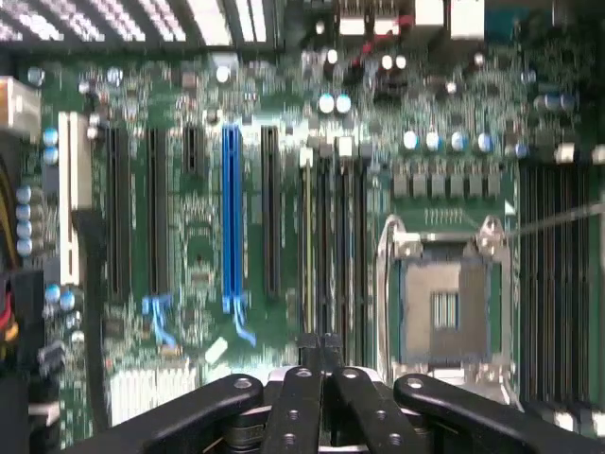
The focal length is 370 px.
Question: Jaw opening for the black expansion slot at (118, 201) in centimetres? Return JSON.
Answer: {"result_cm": 1.1}

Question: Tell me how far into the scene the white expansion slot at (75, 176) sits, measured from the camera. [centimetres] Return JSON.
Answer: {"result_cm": 18.7}

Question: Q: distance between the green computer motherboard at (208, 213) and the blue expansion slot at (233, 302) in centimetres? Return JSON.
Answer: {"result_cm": 5.0}

